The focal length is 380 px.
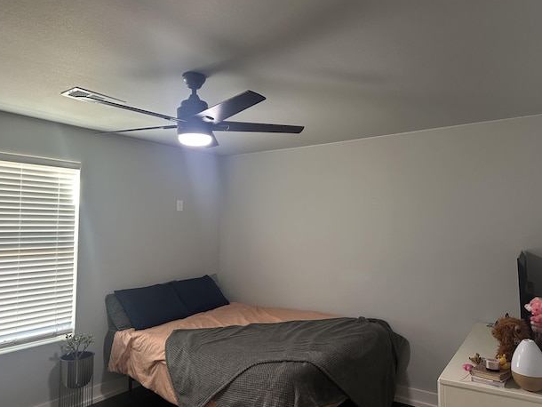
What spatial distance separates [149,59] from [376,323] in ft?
9.04

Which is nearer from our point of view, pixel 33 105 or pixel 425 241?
pixel 33 105

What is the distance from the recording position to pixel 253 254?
14.6 feet

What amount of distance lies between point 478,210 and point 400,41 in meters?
1.94

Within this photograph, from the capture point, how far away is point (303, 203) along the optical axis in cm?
409

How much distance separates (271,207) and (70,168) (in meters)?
2.03

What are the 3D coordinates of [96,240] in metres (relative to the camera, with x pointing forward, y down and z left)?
(3.47, 0.33, 1.57)

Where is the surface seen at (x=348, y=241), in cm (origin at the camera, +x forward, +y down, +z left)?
(377, 37, -76)

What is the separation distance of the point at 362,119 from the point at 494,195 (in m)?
1.23

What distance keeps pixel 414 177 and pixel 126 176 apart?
106 inches

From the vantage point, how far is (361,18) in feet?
5.14

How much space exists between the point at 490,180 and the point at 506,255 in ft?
1.98

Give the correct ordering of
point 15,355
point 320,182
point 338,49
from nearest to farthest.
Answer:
1. point 338,49
2. point 15,355
3. point 320,182

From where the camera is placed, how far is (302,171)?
410 centimetres

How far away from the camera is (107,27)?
1.65 metres

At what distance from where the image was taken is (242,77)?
2180 millimetres

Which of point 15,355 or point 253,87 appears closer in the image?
point 253,87

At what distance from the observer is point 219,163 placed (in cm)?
475

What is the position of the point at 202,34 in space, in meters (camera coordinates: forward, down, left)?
(1.69, -0.74, 0.30)

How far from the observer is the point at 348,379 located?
2.55 metres

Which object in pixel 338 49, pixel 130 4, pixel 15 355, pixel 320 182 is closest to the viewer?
pixel 130 4

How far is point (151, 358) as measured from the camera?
9.75 ft
